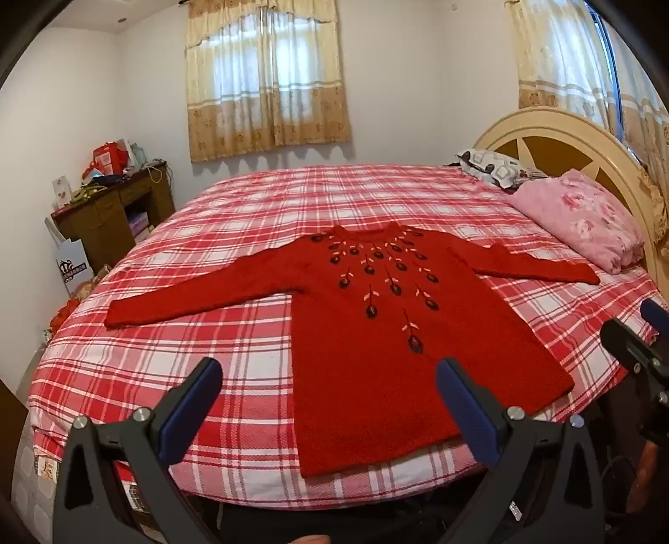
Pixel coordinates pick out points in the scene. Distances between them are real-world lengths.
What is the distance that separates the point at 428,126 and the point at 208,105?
6.620 feet

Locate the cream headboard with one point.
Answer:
(560, 138)

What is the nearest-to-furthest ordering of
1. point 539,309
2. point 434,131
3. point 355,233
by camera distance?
point 539,309, point 355,233, point 434,131

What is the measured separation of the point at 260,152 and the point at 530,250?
2.20 metres

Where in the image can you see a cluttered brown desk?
(109, 217)

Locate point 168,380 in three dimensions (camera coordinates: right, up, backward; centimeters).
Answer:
(-21.7, -12.9, -28.6)

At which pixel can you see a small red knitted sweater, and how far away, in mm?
(376, 335), 334 mm

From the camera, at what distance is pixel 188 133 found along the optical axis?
1794 millimetres

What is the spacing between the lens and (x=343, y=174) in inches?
47.09

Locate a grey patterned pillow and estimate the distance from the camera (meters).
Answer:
[489,165], 1.037 meters

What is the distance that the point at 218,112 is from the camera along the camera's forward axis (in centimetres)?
172.6

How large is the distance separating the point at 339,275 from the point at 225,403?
0.924ft

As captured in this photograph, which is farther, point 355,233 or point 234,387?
point 355,233

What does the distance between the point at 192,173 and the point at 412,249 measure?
237.5 cm

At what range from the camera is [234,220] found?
0.74 metres

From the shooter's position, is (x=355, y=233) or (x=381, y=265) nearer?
(x=381, y=265)

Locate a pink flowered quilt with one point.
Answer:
(586, 221)

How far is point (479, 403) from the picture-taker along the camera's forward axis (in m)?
0.07

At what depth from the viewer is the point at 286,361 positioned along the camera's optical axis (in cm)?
31.8

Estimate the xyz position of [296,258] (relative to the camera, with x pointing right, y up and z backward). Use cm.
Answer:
(-6.1, 5.4, -50.8)

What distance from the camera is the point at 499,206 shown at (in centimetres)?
76.2

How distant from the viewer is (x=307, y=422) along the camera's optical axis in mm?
248
